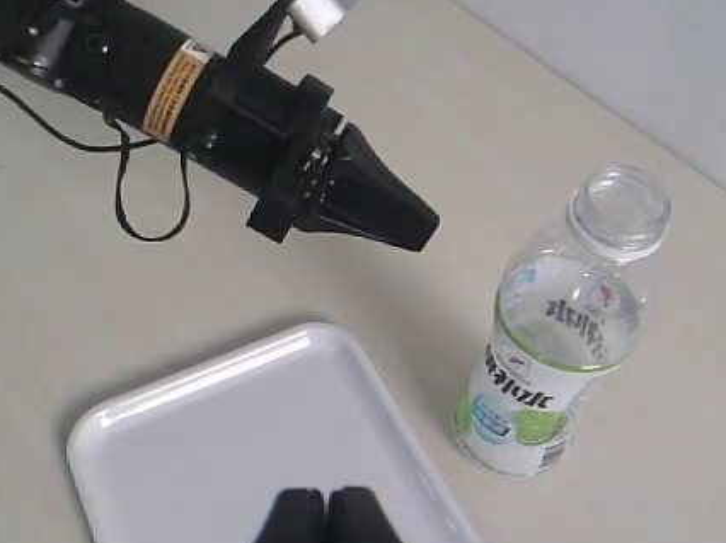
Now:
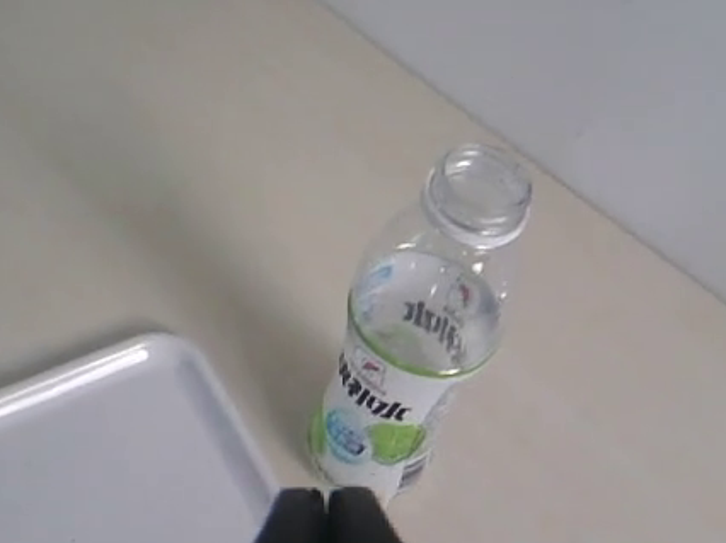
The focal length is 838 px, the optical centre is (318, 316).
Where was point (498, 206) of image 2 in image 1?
[639, 224]
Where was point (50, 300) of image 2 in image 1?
[226, 291]
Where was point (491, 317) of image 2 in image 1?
[632, 318]
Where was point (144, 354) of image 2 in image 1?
[306, 341]
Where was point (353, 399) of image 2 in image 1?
[499, 387]
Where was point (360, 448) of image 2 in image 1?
[504, 430]
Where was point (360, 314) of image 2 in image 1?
[506, 311]
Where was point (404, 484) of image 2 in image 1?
[545, 463]
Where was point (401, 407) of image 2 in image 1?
[544, 396]
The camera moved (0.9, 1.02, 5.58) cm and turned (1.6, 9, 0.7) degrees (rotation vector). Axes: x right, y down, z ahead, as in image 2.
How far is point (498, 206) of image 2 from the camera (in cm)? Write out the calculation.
In image 1: (639, 224)
Lens distortion: small
Corrected for the turn = (639, 224) rotated by (-1.6, -9, -0.7) degrees = (494, 248)
Shift in y = 248 − 206 = 42 px
Pixels from centre = 248 − 316 = -68 px
Depth = (focal length × move down − pixels from centre × move ahead) ÷ shift = (838 × 1.02 − (-68) × 5.58) ÷ 42 = (854.76 − (-379.44)) ÷ 42 = 1234.2 ÷ 42 = 29.4 cm
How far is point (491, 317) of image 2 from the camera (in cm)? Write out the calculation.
In image 1: (632, 318)
Lens distortion: small
Corrected for the turn = (632, 318) rotated by (-1.6, -9, -0.7) degrees = (489, 338)
Shift in y = 338 − 317 = 21 px
Pixels from centre = 338 − 316 = 22 px
Depth = (focal length × move down − pixels from centre × move ahead) ÷ shift = (838 × 1.02 − 22 × 5.58) ÷ 21 = (854.76 − 122.76) ÷ 21 = 732 ÷ 21 = 34.9 cm
